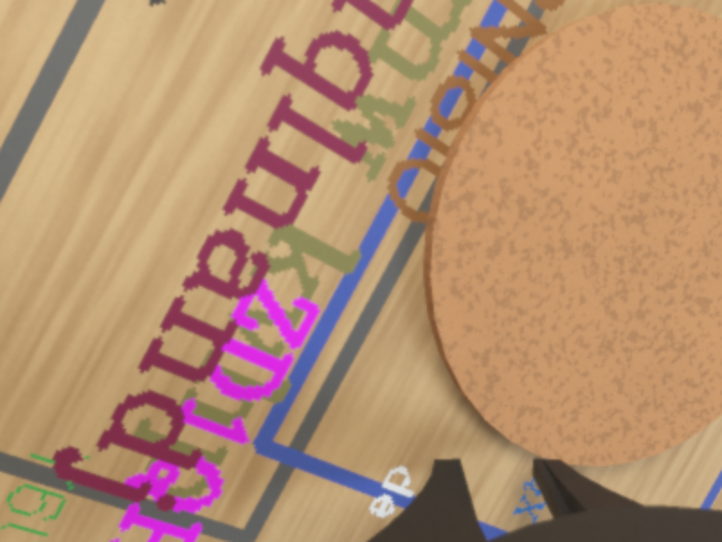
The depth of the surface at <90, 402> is eleven centimetres.
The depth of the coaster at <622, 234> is thirteen centimetres.
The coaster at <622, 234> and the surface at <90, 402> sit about eleven centimetres from each other.
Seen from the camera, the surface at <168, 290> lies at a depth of eleven centimetres.
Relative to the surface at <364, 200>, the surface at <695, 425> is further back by three centimetres.
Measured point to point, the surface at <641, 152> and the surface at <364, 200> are six centimetres apart.
